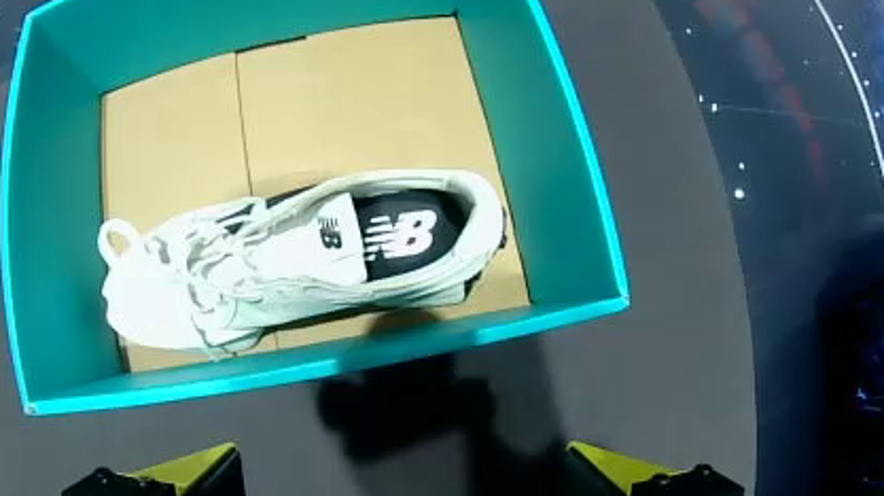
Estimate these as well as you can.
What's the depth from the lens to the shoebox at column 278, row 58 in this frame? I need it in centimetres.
35.7
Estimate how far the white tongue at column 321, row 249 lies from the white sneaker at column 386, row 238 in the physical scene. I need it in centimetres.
6.5
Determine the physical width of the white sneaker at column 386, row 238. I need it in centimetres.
7.2
